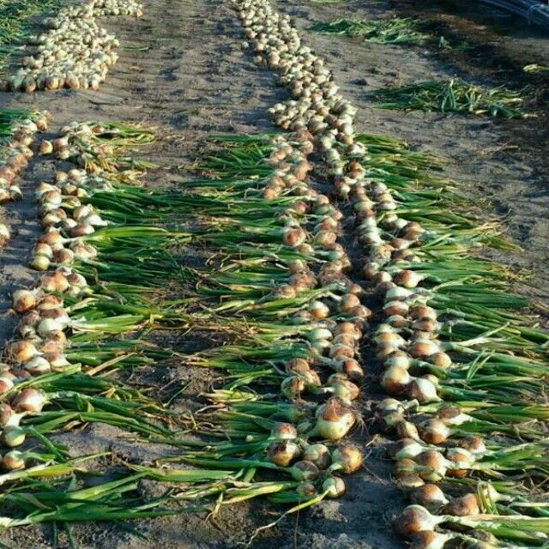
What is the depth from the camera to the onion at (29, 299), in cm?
347.3
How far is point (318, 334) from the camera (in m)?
3.291
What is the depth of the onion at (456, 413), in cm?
280.3
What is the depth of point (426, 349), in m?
3.197
